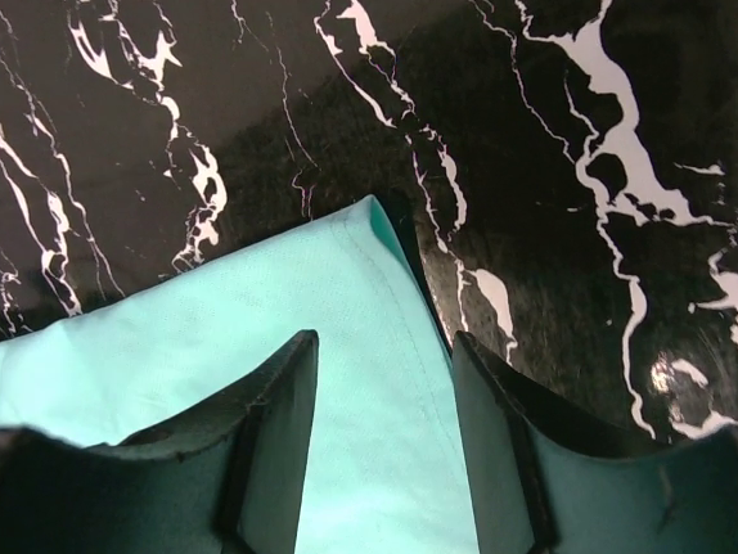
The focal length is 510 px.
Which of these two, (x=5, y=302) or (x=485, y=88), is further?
(x=5, y=302)

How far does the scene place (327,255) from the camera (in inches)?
7.34

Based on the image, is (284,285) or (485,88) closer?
(485,88)

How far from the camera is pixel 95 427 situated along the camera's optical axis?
29.9 centimetres

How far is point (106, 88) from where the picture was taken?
218mm

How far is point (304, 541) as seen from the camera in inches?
10.43

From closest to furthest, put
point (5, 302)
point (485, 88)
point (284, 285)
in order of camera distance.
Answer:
point (485, 88) < point (284, 285) < point (5, 302)

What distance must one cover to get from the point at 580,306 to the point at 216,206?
14.8cm

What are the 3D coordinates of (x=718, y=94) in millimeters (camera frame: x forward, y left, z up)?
(126, -91, 48)

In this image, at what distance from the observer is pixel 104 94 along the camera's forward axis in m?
0.22

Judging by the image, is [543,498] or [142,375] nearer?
[543,498]

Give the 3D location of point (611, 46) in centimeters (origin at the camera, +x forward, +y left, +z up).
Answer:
(13.3, -6.6, 6.3)

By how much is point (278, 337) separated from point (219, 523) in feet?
0.51

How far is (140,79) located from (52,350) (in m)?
0.17

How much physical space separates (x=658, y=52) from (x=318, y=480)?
0.22 meters

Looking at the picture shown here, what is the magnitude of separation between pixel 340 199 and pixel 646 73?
10.5 cm

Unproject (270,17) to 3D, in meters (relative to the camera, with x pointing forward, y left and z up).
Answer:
(0.173, 0.034, 0.089)

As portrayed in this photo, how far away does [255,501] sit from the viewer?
0.08 metres

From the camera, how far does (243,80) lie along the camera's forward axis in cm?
18.7

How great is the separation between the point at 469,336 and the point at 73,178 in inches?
8.38

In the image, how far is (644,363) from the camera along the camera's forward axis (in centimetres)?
15.9

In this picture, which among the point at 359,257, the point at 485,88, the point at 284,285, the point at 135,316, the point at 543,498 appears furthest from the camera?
the point at 135,316

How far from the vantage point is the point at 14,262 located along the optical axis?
0.971 feet
